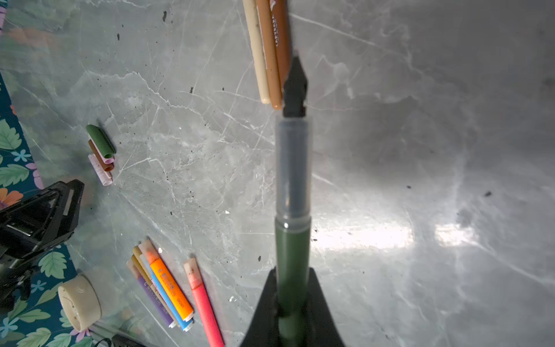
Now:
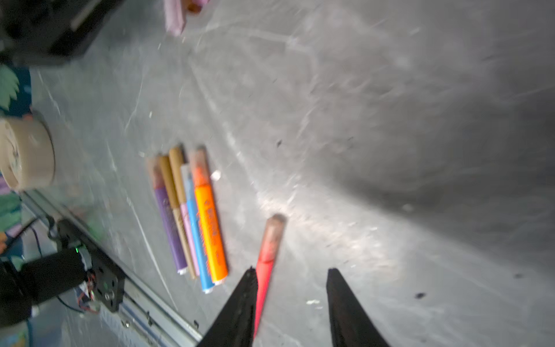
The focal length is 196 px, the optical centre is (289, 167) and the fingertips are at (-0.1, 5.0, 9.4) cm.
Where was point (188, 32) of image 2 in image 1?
[115, 179]
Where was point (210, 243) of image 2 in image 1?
[171, 295]
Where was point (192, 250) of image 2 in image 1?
[169, 307]
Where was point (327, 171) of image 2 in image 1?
[193, 215]
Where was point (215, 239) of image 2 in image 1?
[174, 290]
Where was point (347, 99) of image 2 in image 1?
[179, 173]
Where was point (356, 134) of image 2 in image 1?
[191, 188]
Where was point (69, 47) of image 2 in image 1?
[68, 226]
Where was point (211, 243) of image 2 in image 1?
[172, 295]
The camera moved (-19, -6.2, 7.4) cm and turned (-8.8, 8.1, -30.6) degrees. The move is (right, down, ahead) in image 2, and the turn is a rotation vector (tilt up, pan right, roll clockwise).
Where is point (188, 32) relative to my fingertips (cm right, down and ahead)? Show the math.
Same point in image 1: (115, 179)
Lens distortion: small
Without the rotation = (115, 179) rotated by (8.8, -8.1, 30.6) degrees = (81, 33)
Shift in x = 81 - 188 = -107 px
Pixels from centre = 81 - 289 = -208 px
Depth = (focal length * move right - pixels from centre * move ahead) / shift = (196 * (-19) - (-208) * 7.4) / (-107) = (-3724 - (-1539.2)) / (-107) = -2184.8 / (-107) = 20.4 cm
Right of the camera ≈ -10.6 cm
Down from the camera ≈ -13.2 cm
Offset = (right, down, depth) - fingertips = (-10.6, -13.2, 20.4) - (-0.1, 5.0, 9.4) = (-10.5, -18.2, 11.0) cm
Between the fingers? no
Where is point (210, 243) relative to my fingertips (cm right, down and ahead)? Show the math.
Same point in image 1: (171, 295)
Lens distortion: small
Without the rotation = (171, 295) rotated by (8.8, -8.1, 30.6) degrees = (93, 183)
Shift in x = 93 - 210 = -117 px
Pixels from centre = 93 - 289 = -196 px
Depth = (focal length * move right - pixels from centre * move ahead) / shift = (196 * (-19) - (-196) * 7.4) / (-117) = (-3724 - (-1450.4)) / (-117) = -2273.6 / (-117) = 19.4 cm
Right of the camera ≈ -7.9 cm
Down from the camera ≈ 7.2 cm
Offset = (right, down, depth) - fingertips = (-7.9, 7.2, 19.4) - (-0.1, 5.0, 9.4) = (-7.8, 2.2, 10.0) cm
Between the fingers? no
